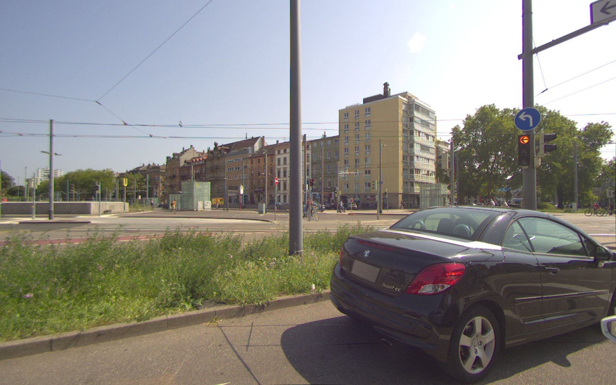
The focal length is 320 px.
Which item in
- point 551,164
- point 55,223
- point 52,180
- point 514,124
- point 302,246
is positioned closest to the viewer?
point 302,246

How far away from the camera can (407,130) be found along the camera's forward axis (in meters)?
69.1

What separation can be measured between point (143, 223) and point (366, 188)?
5707 centimetres

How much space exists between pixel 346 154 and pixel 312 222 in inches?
2228

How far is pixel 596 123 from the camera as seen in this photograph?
2496 inches

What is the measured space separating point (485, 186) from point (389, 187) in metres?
19.3

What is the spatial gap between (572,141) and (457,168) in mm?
19361

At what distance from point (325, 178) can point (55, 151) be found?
5961cm

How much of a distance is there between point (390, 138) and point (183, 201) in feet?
140

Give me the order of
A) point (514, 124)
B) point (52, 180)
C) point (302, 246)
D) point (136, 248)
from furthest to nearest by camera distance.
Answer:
1. point (52, 180)
2. point (514, 124)
3. point (302, 246)
4. point (136, 248)

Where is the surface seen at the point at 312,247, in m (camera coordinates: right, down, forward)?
(0.06, 1.26, 7.86)

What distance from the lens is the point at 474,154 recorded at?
2483 inches

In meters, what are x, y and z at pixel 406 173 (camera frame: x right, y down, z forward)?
(20.86, -4.51, 68.87)

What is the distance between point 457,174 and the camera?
61.1 metres

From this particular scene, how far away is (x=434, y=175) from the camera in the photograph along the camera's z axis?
6601cm

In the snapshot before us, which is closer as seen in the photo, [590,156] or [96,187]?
[96,187]

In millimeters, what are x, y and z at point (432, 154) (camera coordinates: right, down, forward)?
(29487, -9327, 76125)

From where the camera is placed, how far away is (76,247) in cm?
449

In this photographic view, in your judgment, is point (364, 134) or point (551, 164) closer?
point (551, 164)

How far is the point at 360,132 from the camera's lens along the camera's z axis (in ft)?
236

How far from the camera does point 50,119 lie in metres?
23.5

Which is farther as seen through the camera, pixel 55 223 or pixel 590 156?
pixel 590 156

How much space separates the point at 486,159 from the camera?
58864 millimetres
